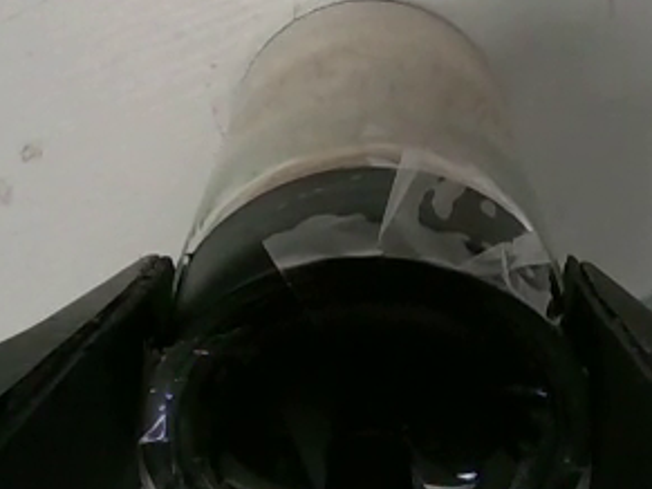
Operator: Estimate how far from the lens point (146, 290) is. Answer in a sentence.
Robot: It's 129 mm away.
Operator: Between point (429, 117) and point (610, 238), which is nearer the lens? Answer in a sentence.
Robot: That would be point (429, 117).
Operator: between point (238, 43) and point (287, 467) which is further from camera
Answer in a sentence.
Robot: My answer is point (238, 43).
